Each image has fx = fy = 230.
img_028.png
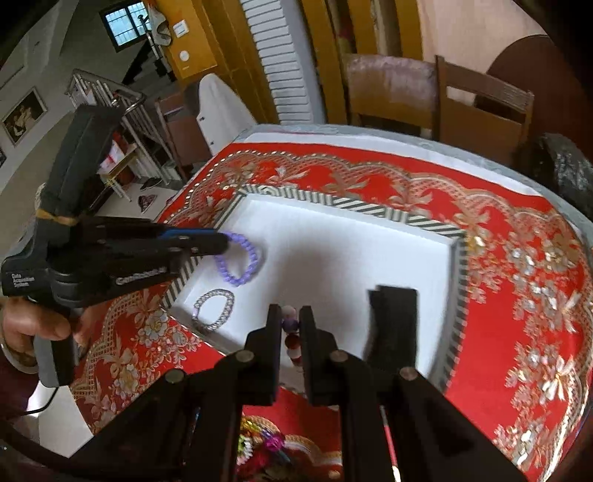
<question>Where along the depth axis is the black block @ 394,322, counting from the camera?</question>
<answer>~19.4 centimeters.</answer>
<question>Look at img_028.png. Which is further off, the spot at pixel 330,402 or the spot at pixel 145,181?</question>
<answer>The spot at pixel 145,181.</answer>
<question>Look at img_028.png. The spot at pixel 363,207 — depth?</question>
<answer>~27.5 centimeters.</answer>
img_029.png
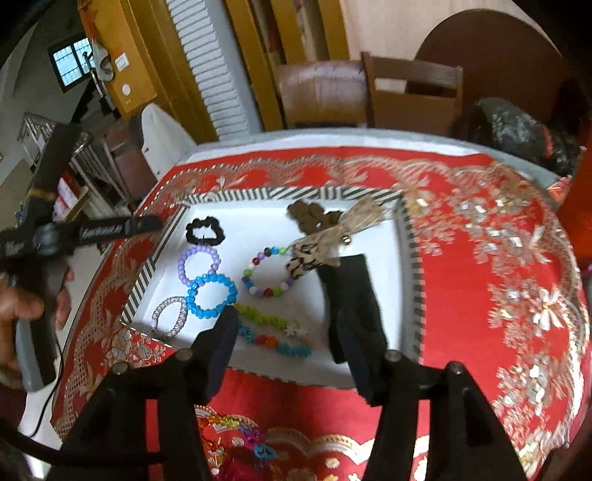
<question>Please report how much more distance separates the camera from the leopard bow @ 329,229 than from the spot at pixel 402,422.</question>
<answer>~19.5 centimeters.</answer>
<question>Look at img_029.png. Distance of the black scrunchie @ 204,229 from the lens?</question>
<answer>~33.5 centimeters.</answer>
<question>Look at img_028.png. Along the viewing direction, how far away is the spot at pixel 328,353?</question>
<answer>~8.2 centimeters.</answer>
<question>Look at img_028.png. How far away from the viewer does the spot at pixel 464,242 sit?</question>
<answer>~20.7 centimeters.</answer>
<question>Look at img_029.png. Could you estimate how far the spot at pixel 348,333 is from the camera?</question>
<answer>~9.6 centimeters.</answer>
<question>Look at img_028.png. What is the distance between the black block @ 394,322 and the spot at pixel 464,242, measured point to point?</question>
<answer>~13.3 centimeters.</answer>
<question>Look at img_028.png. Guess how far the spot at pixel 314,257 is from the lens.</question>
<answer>~28.3 centimeters.</answer>
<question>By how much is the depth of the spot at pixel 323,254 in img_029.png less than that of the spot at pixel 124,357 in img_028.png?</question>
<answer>3.4 centimeters.</answer>
